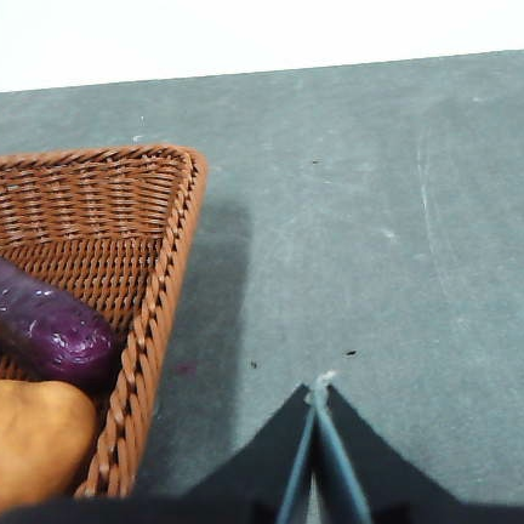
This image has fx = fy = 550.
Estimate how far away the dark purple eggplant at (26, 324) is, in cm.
24.8
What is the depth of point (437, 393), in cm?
27.0
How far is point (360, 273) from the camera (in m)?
0.351
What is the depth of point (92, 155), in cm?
35.5
